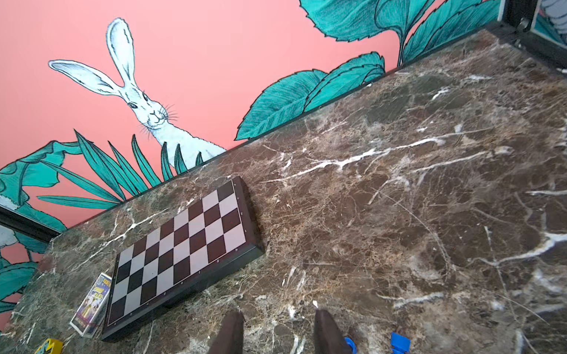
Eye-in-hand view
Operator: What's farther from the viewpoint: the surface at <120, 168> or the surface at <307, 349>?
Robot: The surface at <120, 168>.
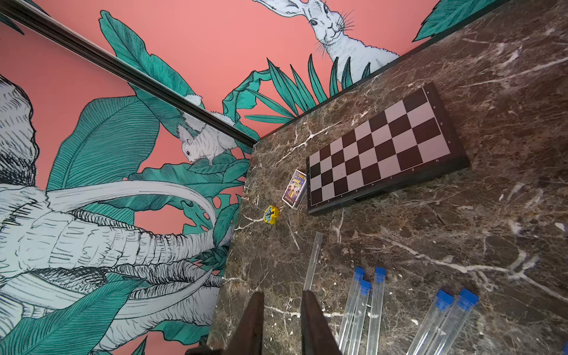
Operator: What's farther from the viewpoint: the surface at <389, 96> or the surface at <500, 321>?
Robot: The surface at <389, 96>.
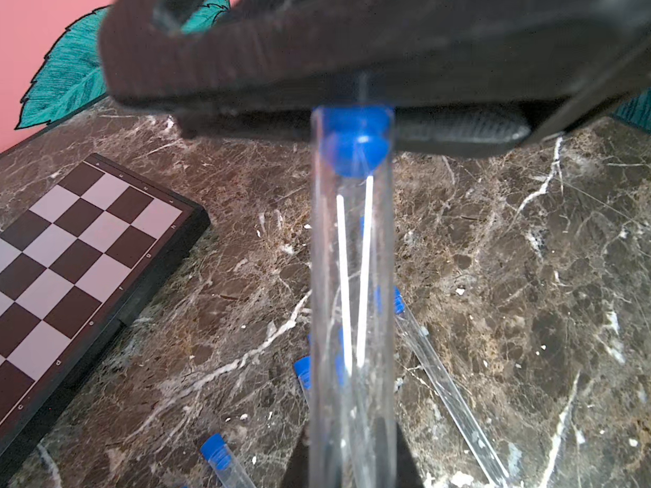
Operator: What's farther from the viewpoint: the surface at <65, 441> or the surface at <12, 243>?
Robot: The surface at <12, 243>.
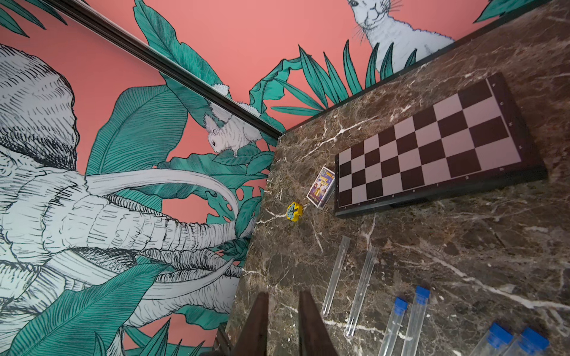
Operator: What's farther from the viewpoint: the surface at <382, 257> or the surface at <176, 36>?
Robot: The surface at <176, 36>.
